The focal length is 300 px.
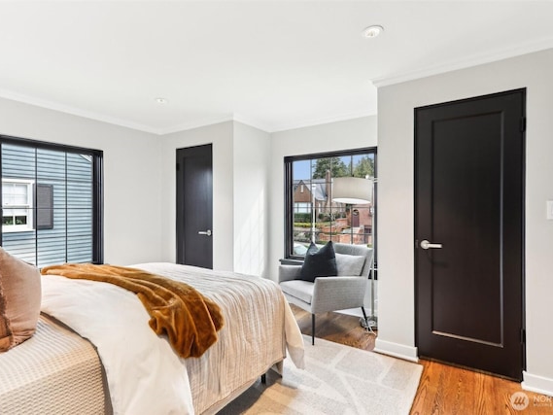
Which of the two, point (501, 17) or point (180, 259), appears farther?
point (180, 259)

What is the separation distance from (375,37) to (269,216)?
2765 millimetres

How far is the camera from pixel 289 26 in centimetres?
193

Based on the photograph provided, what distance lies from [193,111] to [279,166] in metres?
1.34

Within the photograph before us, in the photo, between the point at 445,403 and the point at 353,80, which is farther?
the point at 353,80

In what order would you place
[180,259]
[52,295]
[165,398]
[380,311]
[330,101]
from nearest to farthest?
[165,398] < [52,295] < [380,311] < [330,101] < [180,259]

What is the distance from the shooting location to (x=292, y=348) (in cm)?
210

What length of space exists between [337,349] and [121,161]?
351 cm

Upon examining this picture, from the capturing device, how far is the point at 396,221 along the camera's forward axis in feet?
8.30

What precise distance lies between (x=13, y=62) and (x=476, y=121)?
366 centimetres

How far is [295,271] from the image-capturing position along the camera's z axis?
3.38 metres

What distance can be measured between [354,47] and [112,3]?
1.56 metres

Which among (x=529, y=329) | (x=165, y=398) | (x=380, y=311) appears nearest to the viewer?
(x=165, y=398)

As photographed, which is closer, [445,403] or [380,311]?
[445,403]

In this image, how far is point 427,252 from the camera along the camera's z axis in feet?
7.89

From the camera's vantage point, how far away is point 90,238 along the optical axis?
3.88 m

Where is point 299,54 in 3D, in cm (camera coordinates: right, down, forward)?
(18, -117, 228)

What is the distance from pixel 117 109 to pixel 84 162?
2.70 feet

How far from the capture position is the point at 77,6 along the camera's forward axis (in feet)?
5.84

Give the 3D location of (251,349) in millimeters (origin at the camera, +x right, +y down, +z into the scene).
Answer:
(-152, 875, 1854)

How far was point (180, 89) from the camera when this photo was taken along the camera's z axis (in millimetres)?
3017

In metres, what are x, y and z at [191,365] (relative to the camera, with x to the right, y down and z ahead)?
(-0.41, 0.77, 1.47)

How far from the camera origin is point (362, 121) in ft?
11.8
